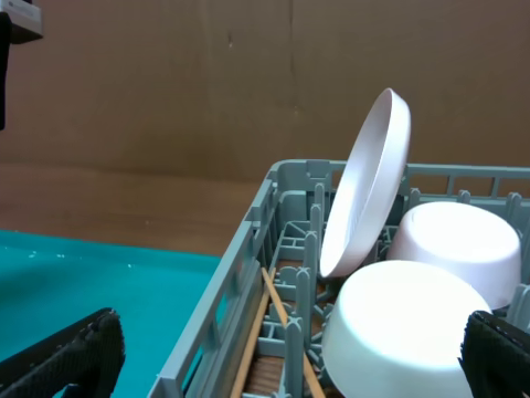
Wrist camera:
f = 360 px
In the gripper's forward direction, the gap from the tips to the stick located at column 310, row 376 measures ten centimetres.
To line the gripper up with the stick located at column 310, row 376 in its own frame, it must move fourteen centimetres down.
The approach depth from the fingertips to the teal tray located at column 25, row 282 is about twenty-five centimetres.
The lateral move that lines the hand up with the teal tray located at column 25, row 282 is thirty centimetres to the left.
